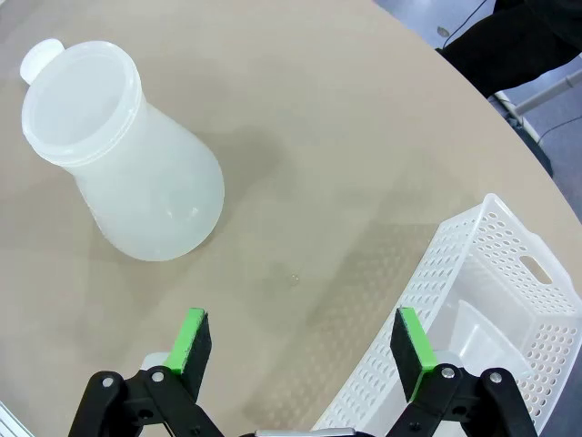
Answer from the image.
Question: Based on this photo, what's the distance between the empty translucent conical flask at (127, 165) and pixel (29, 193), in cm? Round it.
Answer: 21 cm

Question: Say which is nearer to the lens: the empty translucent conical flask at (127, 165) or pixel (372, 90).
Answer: the empty translucent conical flask at (127, 165)

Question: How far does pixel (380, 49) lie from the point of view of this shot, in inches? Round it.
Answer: 12 in

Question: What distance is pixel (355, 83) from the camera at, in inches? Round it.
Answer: 12 in

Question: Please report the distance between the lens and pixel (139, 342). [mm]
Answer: 233 mm

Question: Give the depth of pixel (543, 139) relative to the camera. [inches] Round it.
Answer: 62 in

